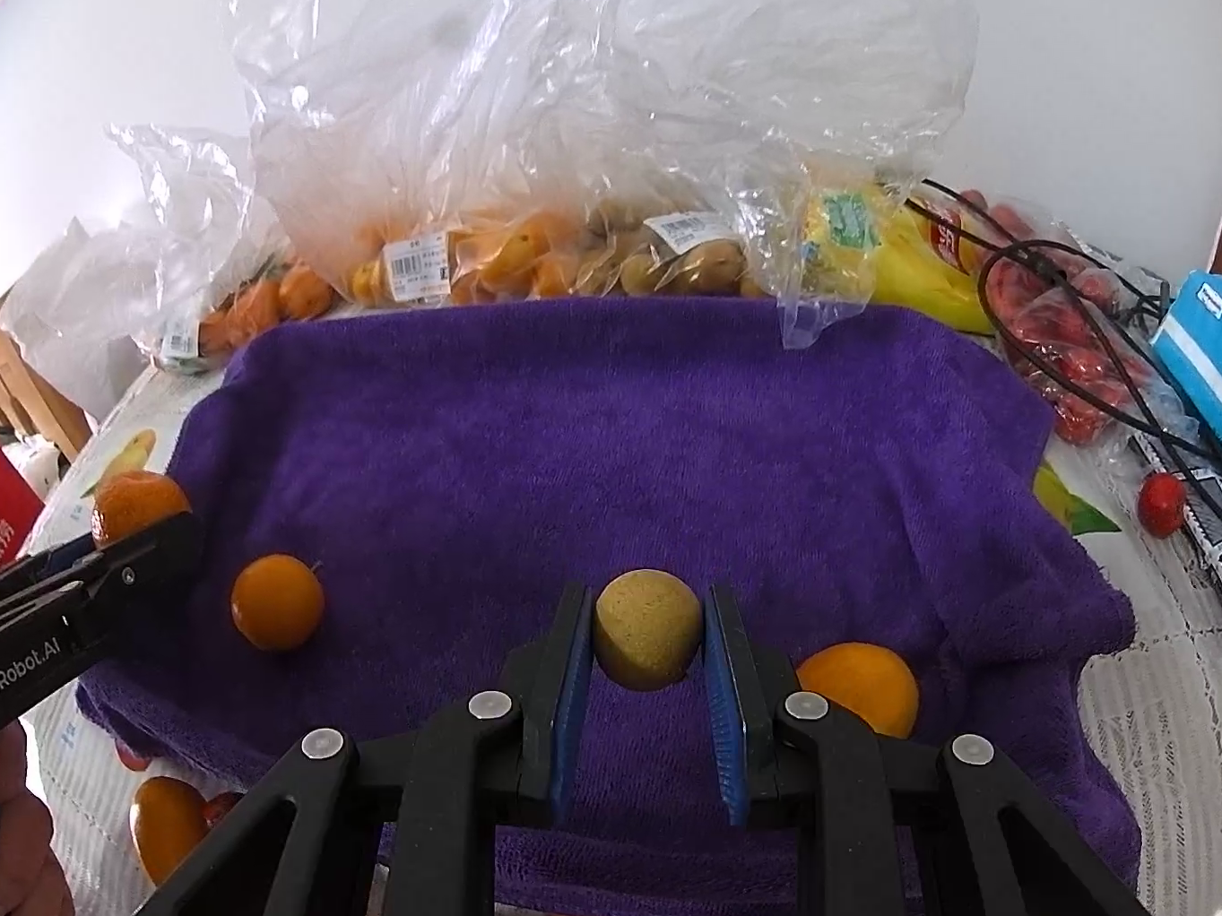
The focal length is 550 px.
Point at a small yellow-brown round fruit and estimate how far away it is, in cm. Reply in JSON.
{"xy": [646, 626], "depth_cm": 10.6}
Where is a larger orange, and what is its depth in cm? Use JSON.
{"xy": [862, 687], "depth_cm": 11.2}
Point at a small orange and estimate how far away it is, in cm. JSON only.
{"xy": [277, 600], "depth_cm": 14.5}
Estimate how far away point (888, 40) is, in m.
0.130
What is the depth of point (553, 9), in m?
0.160
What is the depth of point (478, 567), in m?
0.178
